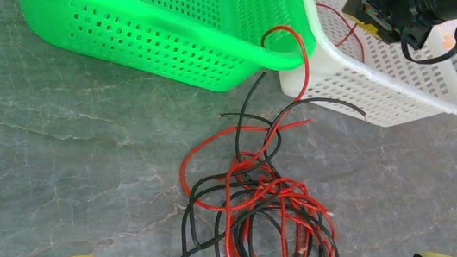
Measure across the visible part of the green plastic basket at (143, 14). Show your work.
Physical span ≈ 23.3 cm
Edge pixels: (23, 14), (305, 14)
Span in the image = 305 - 23 = 282 px
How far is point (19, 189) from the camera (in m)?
0.22
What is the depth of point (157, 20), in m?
0.22
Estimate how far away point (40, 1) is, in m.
0.23
